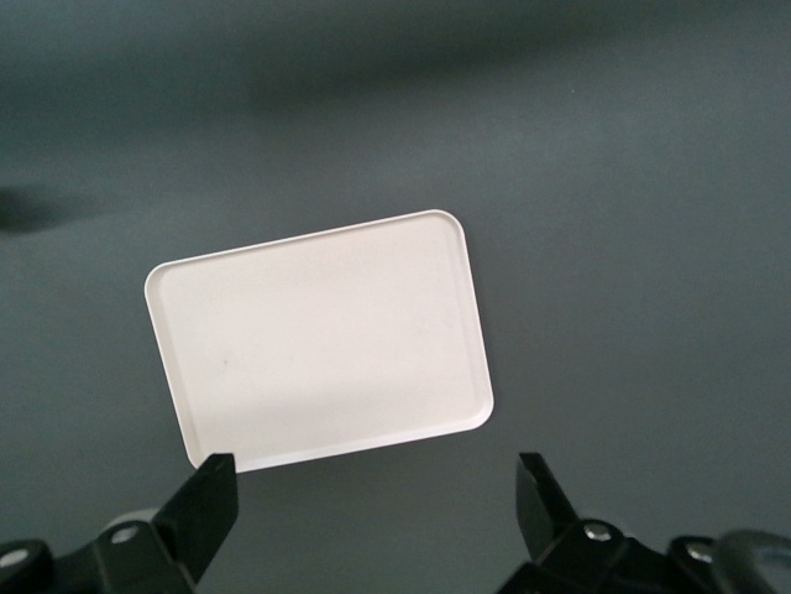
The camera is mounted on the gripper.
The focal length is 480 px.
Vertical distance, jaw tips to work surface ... 0.42 m
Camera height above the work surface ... 0.57 m
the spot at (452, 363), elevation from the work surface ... 0.00 m
